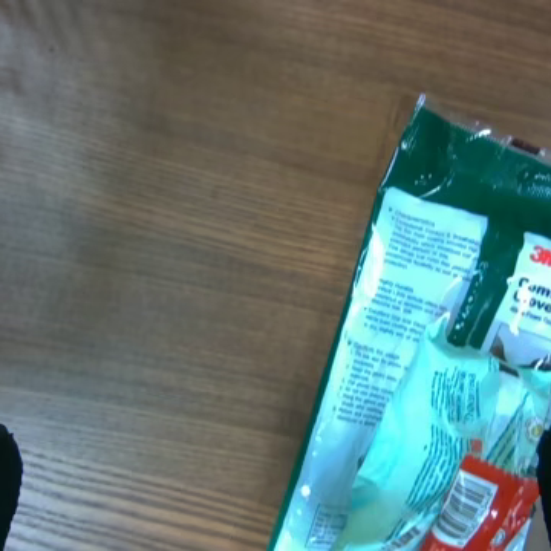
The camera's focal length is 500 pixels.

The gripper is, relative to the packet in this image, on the left.
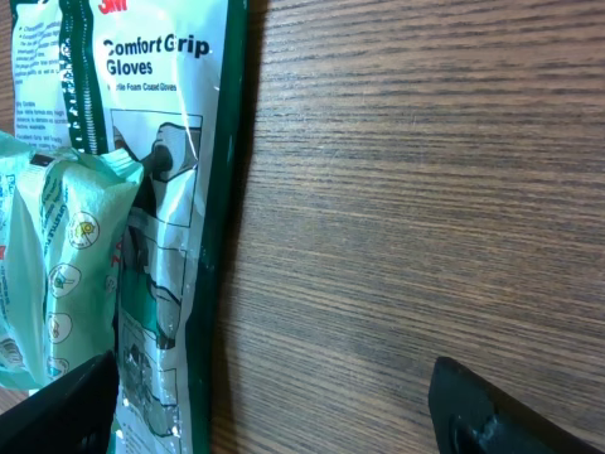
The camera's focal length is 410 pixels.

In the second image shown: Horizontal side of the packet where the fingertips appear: right
